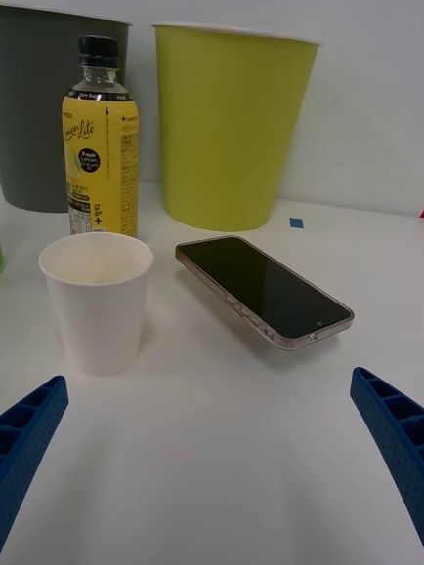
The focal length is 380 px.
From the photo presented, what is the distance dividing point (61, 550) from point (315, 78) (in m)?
0.606

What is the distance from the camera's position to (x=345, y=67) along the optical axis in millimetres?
540

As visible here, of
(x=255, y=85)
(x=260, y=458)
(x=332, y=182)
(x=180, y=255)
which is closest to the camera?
(x=260, y=458)

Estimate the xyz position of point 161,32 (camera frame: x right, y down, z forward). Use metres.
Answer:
(-0.056, -0.277, 0.412)

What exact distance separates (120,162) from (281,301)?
0.585 ft

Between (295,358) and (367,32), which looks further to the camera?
(367,32)

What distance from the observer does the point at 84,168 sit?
317mm

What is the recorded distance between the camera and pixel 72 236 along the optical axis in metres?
0.263

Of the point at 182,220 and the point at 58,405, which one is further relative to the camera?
the point at 182,220

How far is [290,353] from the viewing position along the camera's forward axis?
313 mm

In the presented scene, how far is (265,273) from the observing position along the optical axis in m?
0.343

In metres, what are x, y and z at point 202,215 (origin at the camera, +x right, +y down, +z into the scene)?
(-0.012, -0.088, 0.499)

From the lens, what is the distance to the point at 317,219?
0.590 meters

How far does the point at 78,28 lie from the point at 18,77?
0.274ft

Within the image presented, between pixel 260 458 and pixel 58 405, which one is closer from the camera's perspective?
pixel 58 405

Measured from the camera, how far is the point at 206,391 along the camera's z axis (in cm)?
26.8

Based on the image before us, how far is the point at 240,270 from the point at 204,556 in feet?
0.708

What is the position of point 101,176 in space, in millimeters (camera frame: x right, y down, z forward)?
(-94, -90, 321)

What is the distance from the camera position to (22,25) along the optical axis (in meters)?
0.376

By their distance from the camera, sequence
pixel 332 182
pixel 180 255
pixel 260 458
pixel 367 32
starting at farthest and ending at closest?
pixel 332 182 → pixel 367 32 → pixel 180 255 → pixel 260 458

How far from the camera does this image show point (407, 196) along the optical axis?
63.4 cm

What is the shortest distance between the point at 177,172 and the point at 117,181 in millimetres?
170

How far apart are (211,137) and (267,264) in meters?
0.182
